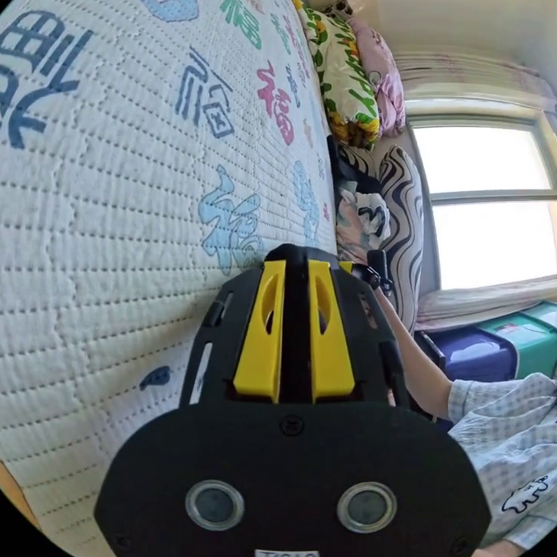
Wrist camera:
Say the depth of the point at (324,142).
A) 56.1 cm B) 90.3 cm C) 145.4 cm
A
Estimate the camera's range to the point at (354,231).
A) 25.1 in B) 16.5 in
A
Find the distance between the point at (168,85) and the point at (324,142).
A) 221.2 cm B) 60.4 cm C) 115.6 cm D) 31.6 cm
B
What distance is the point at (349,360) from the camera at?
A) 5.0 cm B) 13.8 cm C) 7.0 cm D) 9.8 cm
C
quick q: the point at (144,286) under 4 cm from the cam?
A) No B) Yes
A
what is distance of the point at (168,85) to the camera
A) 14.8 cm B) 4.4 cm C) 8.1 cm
C
